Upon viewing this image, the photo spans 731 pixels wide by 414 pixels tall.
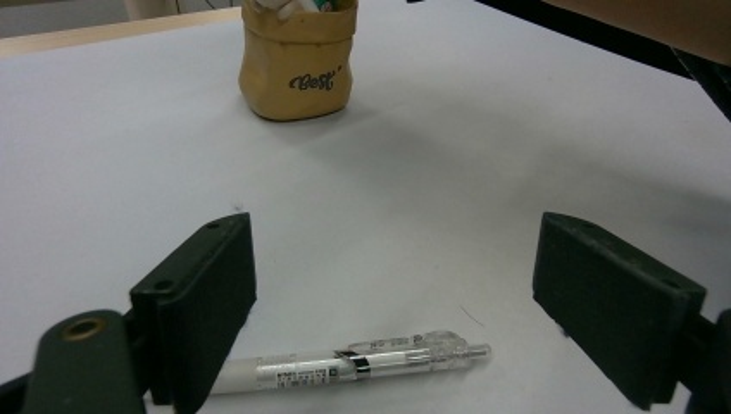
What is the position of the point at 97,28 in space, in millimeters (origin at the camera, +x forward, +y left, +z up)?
(406, 293, 196)

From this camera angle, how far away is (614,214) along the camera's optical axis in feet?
0.805

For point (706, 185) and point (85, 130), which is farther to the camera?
point (706, 185)

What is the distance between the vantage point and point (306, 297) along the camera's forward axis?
0.175 meters

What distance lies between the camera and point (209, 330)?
7.4 cm

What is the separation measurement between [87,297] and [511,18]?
0.587 meters

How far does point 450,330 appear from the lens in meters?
0.172

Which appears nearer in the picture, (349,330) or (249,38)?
(349,330)

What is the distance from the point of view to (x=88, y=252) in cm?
17.9

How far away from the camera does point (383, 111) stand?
30.7 cm

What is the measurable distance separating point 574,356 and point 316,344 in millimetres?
117

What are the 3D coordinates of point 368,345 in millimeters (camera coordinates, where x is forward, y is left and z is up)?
(155, -1, -57)

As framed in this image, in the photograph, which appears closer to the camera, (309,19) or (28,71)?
(309,19)

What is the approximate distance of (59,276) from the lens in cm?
16.8

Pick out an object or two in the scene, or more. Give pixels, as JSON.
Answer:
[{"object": "clear-barrelled pen", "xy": [345, 366]}]

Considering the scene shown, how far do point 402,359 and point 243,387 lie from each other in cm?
6.2

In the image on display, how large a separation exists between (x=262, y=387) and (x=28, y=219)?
0.502 ft

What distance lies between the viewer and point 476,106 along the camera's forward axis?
332 millimetres
